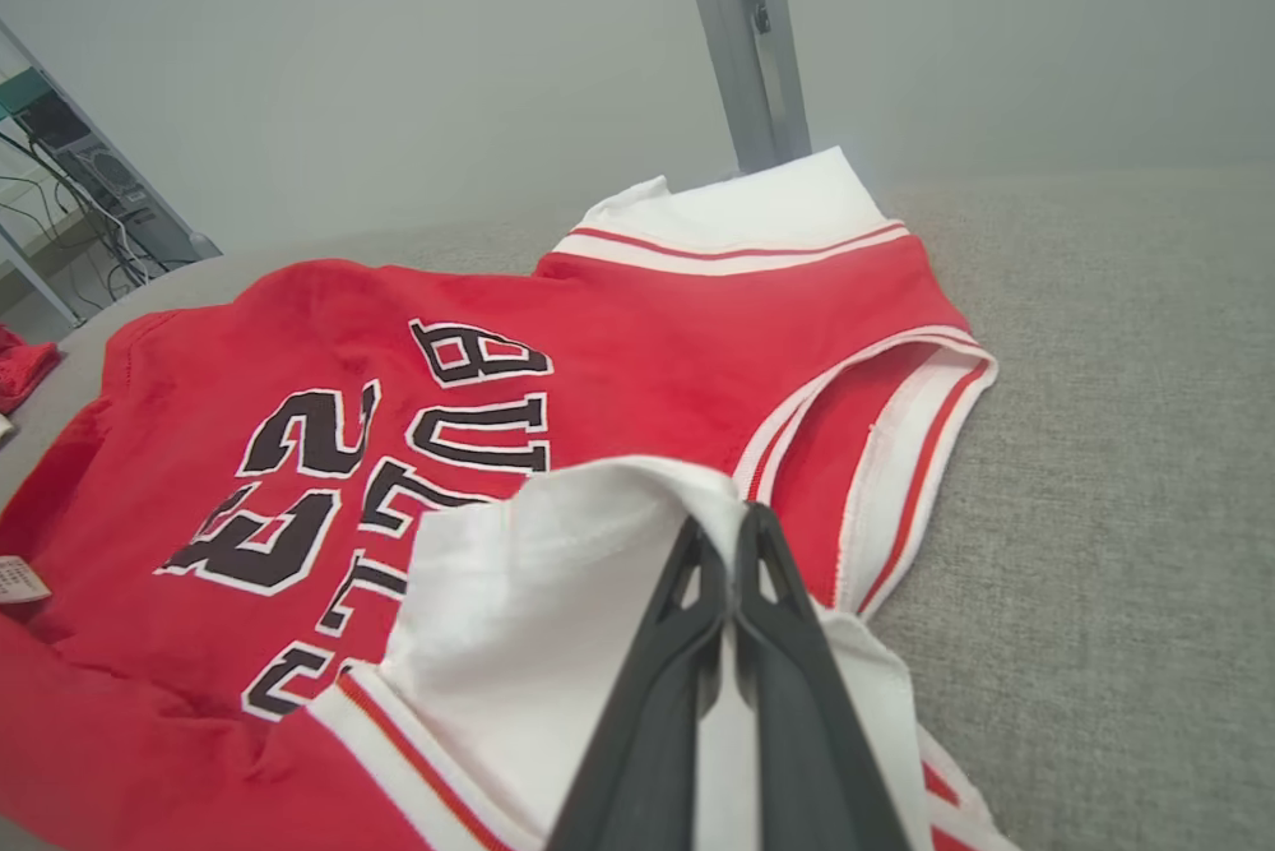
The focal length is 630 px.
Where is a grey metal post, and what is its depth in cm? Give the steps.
Pixel: (754, 60)
Opposite edges: (713, 67), (795, 49)
Apparent size = √((795 − 713)² + (67 − 49)²) = 84 px
Real size ≈ 7.1 cm
Distance from the camera = focal length × real size ÷ apparent size = 630 × 7.1 ÷ 84 = 53.2 cm
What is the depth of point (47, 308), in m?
1.415
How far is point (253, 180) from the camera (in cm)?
84.4
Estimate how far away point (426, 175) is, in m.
0.734
